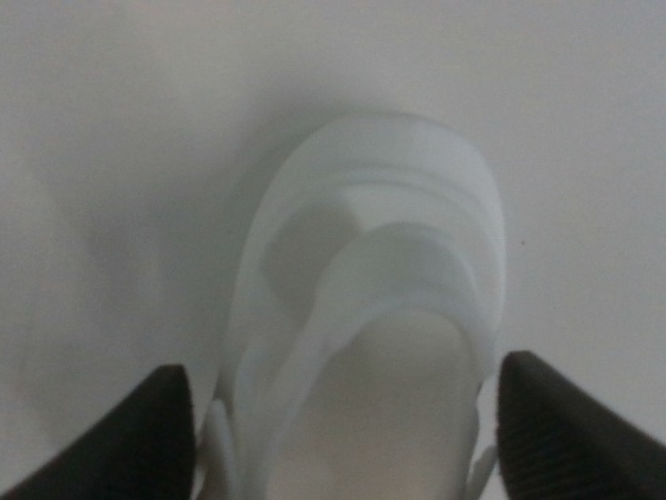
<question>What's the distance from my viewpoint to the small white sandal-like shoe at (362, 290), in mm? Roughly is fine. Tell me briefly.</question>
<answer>Approximately 121 mm.</answer>
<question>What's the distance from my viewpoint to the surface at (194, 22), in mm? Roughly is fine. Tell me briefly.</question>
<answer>Approximately 118 mm.</answer>
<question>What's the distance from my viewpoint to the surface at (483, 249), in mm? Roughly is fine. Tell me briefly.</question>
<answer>Approximately 129 mm.</answer>
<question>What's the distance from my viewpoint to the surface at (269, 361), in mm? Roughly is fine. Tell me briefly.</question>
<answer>Approximately 126 mm.</answer>
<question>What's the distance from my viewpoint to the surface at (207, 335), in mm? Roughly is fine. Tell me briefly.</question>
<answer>Approximately 135 mm.</answer>
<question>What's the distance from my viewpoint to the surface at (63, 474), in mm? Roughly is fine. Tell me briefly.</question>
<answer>Approximately 80 mm.</answer>
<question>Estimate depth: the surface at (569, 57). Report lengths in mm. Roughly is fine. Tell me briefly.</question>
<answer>That's 119 mm.</answer>
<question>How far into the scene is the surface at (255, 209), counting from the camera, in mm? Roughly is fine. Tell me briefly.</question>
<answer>127 mm from the camera.</answer>
